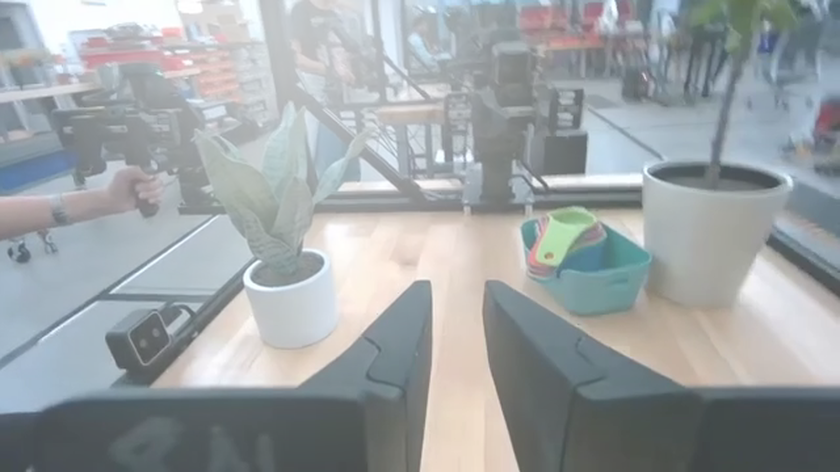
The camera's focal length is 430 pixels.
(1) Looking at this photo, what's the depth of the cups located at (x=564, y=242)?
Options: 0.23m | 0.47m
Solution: 0.47m
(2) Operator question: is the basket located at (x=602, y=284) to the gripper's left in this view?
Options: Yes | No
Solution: No
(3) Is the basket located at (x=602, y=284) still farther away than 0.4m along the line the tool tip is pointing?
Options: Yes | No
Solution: No
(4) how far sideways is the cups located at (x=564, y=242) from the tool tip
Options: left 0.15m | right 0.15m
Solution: right 0.15m
